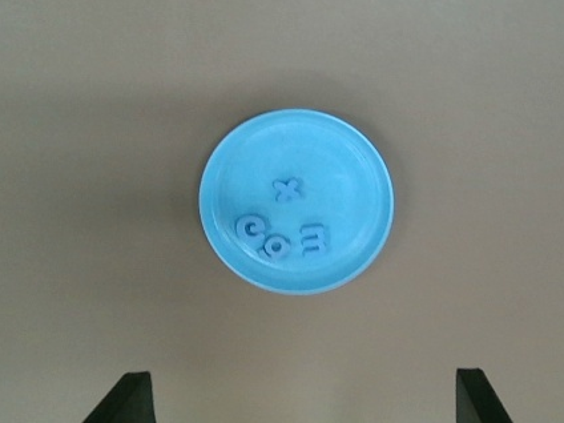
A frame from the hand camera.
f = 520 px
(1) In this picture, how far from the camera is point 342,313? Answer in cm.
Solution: Looks like 58.8 centimeters.
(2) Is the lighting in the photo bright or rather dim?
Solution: Rather dim
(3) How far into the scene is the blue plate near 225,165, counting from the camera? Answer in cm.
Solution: Looks like 53.0 centimeters.
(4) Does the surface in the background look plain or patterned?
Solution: Plain, with soft shadows
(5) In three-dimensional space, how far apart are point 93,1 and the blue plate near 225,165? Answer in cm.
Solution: It comes to 19.7 centimeters.
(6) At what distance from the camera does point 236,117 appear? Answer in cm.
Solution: 52.4 centimeters, roughly.
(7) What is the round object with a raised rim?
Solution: It is a blue plate.
